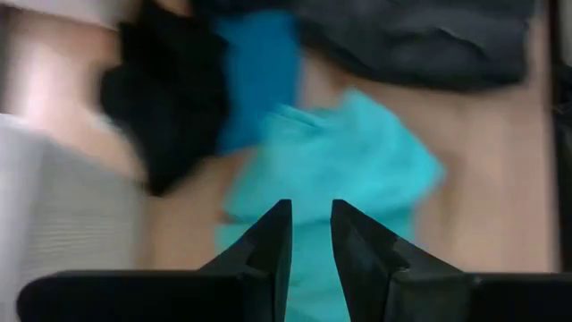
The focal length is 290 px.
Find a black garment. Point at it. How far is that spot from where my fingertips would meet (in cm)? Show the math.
Where the fingertips would meet: at (315, 214), depth ≈ 11.0 cm
Black garment: at (164, 90), depth ≈ 30.9 cm
Ahead = object depth - fingertip depth = 30.9 - 11.0 = 19.9 cm
Right of the fingertips ≈ -14.4 cm
Down from the fingertips ≈ -9.7 cm
Straight-line distance = √(ahead² + right² + down²) = √(19.9² + (-14.4)² + (-9.7)²) = 26.4 cm
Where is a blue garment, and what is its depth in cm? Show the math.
Position in the image: (259, 32)
Edges: (228, 82), (296, 81)
Size in pixels = √((296 - 228)² + (82 - 81)²) = 68 px
Physical size ≈ 8.4 cm
Distance from the camera = focal length × physical size / size in pixels = 290 × 8.4 / 68 = 35.8 cm
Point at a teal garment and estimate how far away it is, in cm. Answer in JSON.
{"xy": [342, 152], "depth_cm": 31.5}
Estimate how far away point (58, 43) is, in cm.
38.5
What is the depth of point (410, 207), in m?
0.33
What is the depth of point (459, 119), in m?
0.36
